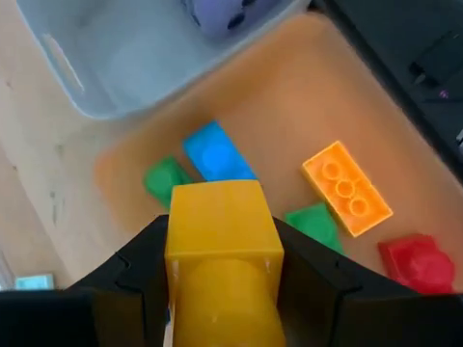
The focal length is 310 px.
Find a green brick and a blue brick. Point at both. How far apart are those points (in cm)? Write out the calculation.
Green brick: at (165, 176), depth ~ 23.1 cm
Blue brick: at (210, 149), depth ~ 21.6 cm
Gap in the image plane ~ 3.7 cm
Depth gap = 23.1 - 21.6 = 1.5 cm
Total distance = sqrt(gap in the image plane**2 + depth gap**2) = sqrt(3.7**2 + 1.5**2) = 4.0 cm
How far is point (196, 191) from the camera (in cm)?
10.6
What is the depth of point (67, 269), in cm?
28.4
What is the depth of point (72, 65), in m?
0.260
